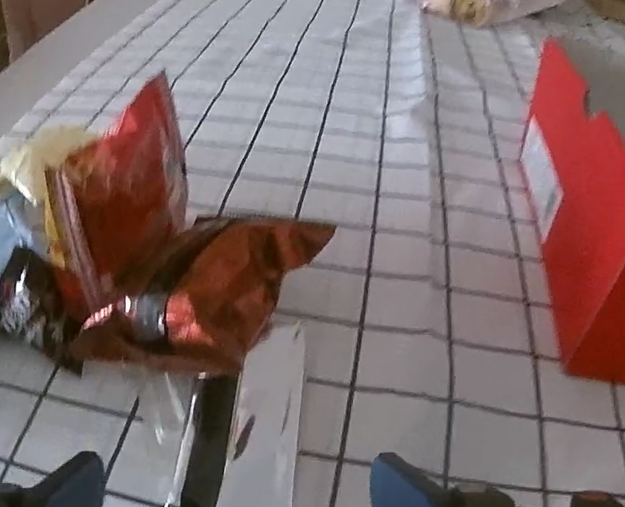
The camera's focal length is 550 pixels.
Query: please estimate depth for pixel [352, 79]
Round it. Say it as you would aloud.
Result: fifty centimetres
Query: please estimate depth for pixel [164, 185]
Round it. Say it as you would aloud.
Result: twenty-seven centimetres
Query: please estimate depth for pixel [284, 289]
Round it. Say it as you would aloud.
Result: thirty centimetres
Query: please estimate depth for pixel [369, 355]
Round it. Say it as you would aloud.
Result: twenty-seven centimetres
Query: please estimate depth for pixel [593, 419]
Round it. Say it as you would aloud.
Result: twenty-four centimetres
Query: please estimate depth for pixel [414, 321]
Round it. Say it as you would aloud.
Result: twenty-eight centimetres
Query: What distance separates pixel [64, 353] from the camera? Round it. Say it as you would aloud.
Result: twenty-four centimetres
